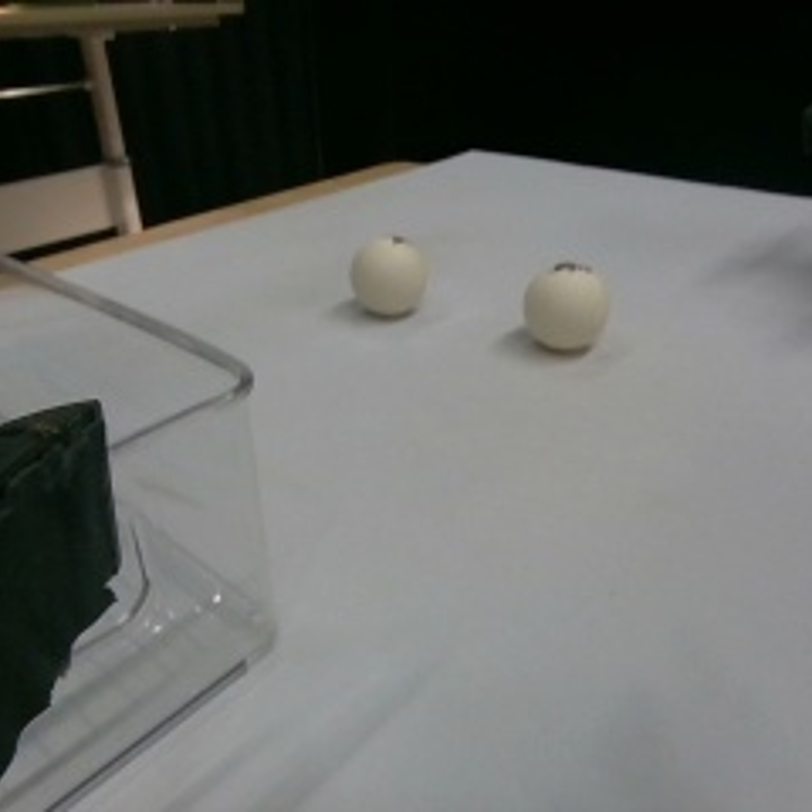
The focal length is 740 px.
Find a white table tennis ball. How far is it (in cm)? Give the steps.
Location: (387, 262)
Edges: (350, 275), (427, 275)
Apparent size = 427 - 350 = 77 px
True size ≈ 4.0 cm
Distance = focal length * true size / apparent size = 740 * 4.0 / 77 = 38.4 cm
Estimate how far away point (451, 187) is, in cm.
62.1
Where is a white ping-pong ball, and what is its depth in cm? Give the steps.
Location: (566, 296)
Edges: (566, 262), (566, 350)
Apparent size = 350 - 262 = 88 px
True size ≈ 4.0 cm
Distance = focal length * true size / apparent size = 740 * 4.0 / 88 = 33.6 cm
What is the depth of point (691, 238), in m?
0.493
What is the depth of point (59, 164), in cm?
159.7
